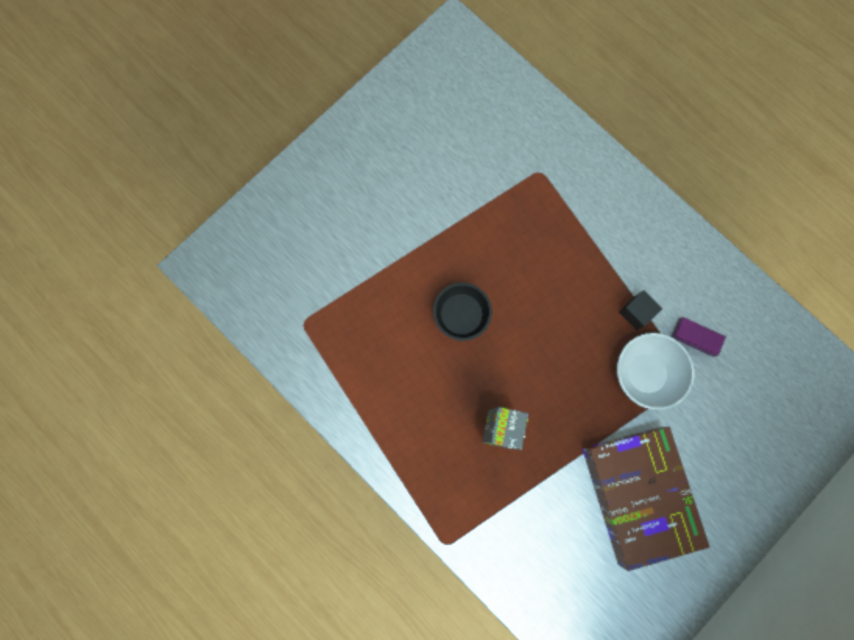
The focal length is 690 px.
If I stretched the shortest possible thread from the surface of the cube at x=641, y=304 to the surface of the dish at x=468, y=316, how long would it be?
180mm.
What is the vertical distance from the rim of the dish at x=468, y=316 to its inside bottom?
20mm.
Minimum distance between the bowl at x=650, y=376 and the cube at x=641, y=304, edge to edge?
11mm.
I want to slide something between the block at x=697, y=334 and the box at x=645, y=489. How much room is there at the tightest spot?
122mm.
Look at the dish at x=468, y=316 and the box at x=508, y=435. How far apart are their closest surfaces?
97mm.
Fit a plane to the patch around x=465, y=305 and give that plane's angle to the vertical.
90°.
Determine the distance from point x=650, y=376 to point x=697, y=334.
85mm.
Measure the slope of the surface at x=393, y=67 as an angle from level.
0°.
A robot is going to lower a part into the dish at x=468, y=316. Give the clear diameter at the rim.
73mm.
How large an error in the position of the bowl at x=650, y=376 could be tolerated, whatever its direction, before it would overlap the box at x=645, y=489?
23mm.
